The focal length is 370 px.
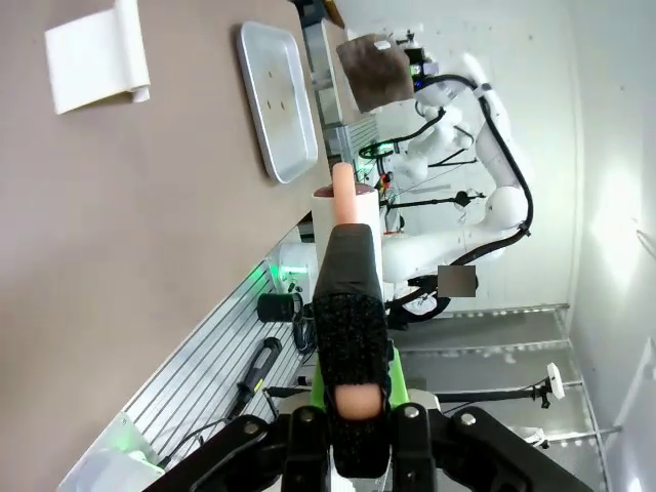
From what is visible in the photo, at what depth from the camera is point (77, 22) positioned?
0.283 metres

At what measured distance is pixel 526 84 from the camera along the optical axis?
292.8cm

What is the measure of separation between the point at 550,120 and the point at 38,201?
3.826 metres

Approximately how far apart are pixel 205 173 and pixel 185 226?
101mm

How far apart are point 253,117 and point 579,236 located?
3.861 m

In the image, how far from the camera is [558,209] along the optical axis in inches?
131.25

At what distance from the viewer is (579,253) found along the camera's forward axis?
3357mm

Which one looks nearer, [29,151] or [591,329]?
[29,151]

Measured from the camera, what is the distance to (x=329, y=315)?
9.9 cm

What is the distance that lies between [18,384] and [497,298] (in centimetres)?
444.9

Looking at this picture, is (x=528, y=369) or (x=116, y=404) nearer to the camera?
(x=116, y=404)

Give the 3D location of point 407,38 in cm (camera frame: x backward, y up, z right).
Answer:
(-82.8, 54.3, 20.3)

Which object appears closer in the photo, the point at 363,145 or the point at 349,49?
the point at 349,49

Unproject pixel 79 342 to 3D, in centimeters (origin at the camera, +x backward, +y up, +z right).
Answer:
(-33.1, -9.9, -26.8)

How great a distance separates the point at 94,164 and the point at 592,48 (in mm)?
3547

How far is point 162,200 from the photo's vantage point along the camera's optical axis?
0.476m

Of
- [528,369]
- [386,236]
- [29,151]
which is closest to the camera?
[29,151]

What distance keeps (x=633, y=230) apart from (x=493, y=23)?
220.8cm

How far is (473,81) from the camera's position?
83.8 cm

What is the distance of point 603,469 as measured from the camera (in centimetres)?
207.3

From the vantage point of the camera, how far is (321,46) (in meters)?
1.845

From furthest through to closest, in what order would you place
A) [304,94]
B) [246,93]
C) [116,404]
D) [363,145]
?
[363,145] → [304,94] → [246,93] → [116,404]

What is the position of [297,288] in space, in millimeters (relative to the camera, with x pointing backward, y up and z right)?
(-1089, -109, -88)
